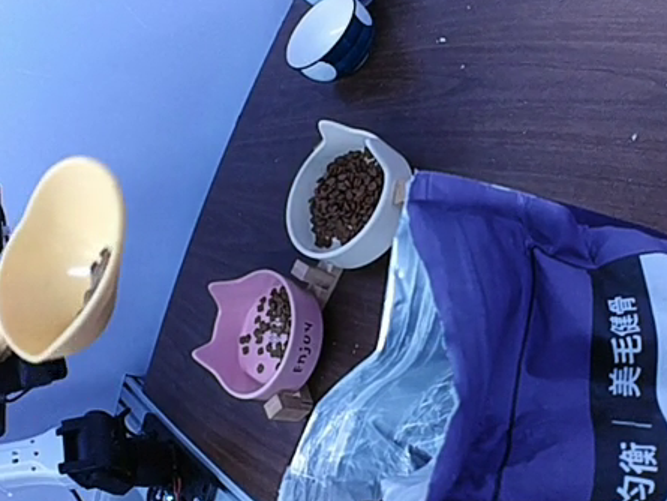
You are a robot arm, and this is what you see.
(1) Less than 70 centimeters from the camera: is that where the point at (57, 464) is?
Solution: yes
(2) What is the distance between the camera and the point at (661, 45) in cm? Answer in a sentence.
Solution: The camera sees the point at (661, 45) at a depth of 33 centimeters.
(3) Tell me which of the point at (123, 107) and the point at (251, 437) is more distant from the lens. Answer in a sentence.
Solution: Of the point at (123, 107) and the point at (251, 437), the one with the larger depth is the point at (123, 107).
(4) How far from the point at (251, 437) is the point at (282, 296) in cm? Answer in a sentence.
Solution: The estimated distance from the point at (251, 437) to the point at (282, 296) is 16 centimeters.
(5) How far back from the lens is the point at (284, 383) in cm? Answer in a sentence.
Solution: The distance from the camera to the point at (284, 383) is 45 centimeters.
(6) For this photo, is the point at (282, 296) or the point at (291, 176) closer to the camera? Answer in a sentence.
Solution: Of the point at (291, 176) and the point at (282, 296), the one nearer the lens is the point at (282, 296).
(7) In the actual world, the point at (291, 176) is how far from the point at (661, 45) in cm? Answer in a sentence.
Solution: The direct distance between the point at (291, 176) and the point at (661, 45) works out to 43 centimeters.
